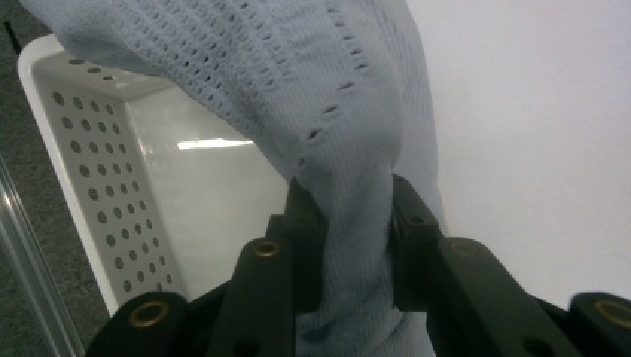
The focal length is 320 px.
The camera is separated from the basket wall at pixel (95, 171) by 202mm.
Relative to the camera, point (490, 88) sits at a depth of 278mm.
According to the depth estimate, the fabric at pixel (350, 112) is 84mm from the camera.
